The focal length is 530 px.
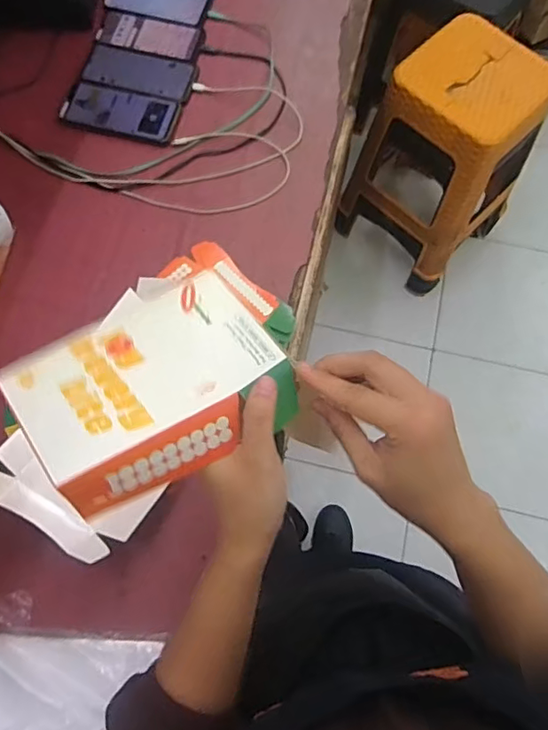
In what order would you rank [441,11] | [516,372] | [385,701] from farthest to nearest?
[516,372]
[441,11]
[385,701]

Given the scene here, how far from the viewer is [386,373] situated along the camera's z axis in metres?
0.313

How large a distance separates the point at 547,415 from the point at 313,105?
1.219 meters

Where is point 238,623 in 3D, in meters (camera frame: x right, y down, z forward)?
(-0.023, 0.166, 0.344)

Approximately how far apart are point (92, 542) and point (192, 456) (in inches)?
12.21

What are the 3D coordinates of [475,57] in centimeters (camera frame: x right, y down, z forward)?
(44.6, -68.2, 118.3)

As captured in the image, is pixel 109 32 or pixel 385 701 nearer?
pixel 385 701

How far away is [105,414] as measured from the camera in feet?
0.945

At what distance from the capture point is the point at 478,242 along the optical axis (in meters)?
1.629

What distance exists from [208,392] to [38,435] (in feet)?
0.304

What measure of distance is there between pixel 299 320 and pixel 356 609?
1.189 feet

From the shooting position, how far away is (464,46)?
1183 millimetres

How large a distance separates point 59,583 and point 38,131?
0.630 m

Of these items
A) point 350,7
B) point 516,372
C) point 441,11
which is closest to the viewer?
point 350,7

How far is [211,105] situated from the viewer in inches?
32.20

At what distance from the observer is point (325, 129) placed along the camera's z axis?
799 millimetres

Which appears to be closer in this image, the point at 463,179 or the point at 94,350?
the point at 94,350

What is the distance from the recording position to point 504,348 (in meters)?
1.653

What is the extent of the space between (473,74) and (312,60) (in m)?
0.517

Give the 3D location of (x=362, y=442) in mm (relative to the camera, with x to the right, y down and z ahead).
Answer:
(53, 47, 321)

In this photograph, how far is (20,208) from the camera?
0.747 metres

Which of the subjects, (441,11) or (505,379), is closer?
(441,11)

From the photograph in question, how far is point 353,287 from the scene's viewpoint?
5.800 ft
